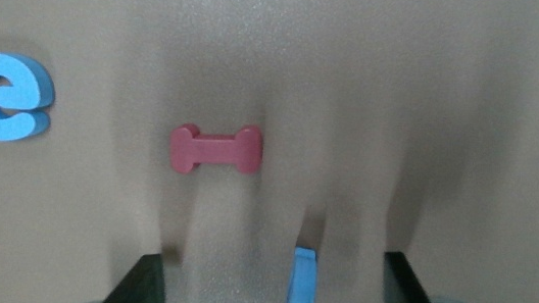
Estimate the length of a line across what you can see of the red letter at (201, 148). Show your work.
Actual size ≈ 3.4 cm
Edges: (169, 148), (262, 148)
Size in the image = 262 - 169 = 93 px
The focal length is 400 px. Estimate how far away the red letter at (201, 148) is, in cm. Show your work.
Depth = focal length × actual size / size in the image = 400 × 3.4 / 93 = 14.6 cm
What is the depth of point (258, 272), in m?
0.157
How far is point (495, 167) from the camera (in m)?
0.151
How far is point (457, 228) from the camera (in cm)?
15.5
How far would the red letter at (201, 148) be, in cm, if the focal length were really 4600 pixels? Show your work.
Depth = focal length × actual size / size in the image = 4600 × 3.4 / 93 = 168.2 cm
